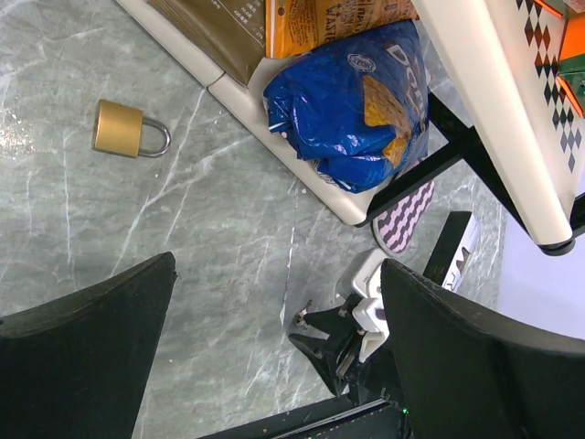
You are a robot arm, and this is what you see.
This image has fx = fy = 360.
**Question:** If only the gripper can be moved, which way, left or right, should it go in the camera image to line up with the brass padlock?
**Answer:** Left

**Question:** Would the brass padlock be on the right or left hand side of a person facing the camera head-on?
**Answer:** Right

